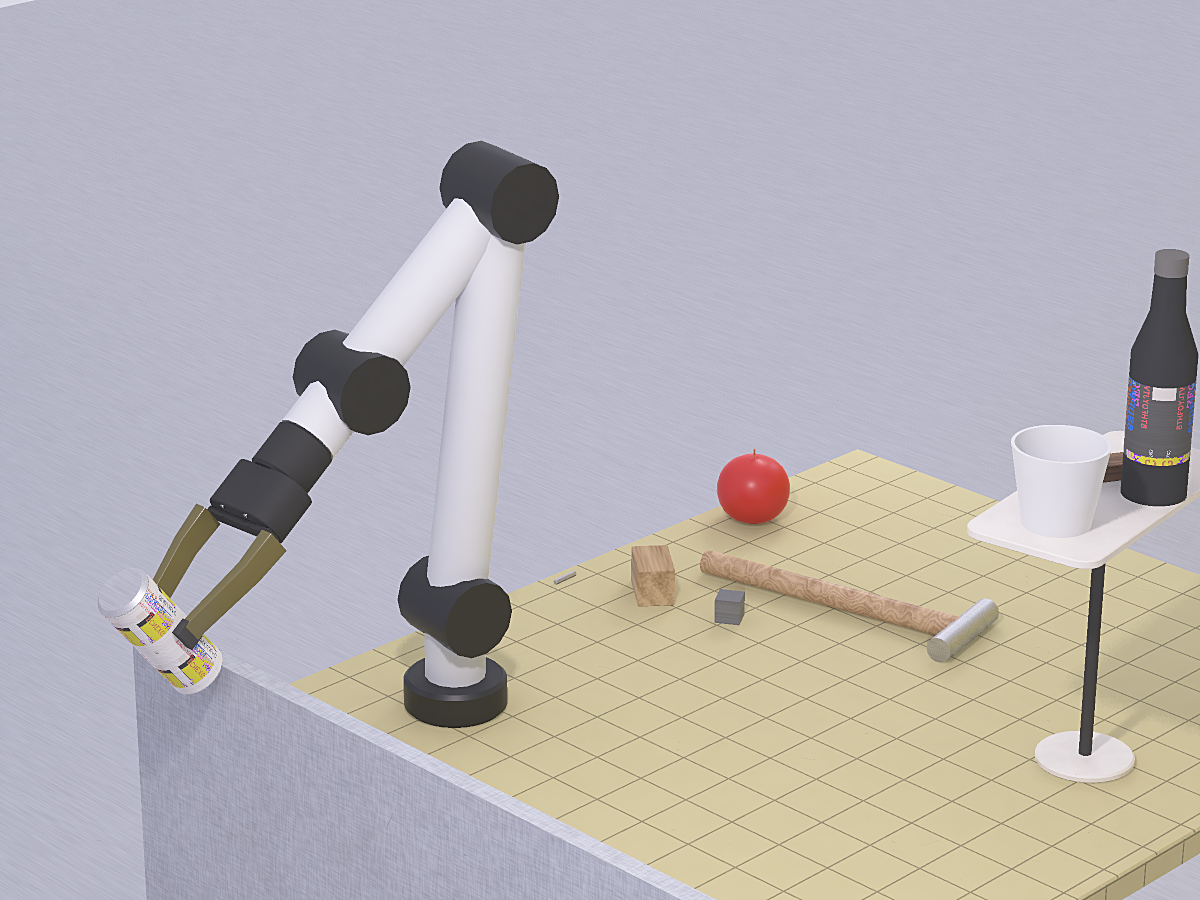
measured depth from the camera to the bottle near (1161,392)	2.93 meters
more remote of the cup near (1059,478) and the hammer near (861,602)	the hammer
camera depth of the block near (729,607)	3.37 meters
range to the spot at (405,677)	3.19 meters
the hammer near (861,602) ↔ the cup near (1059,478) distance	0.54 meters
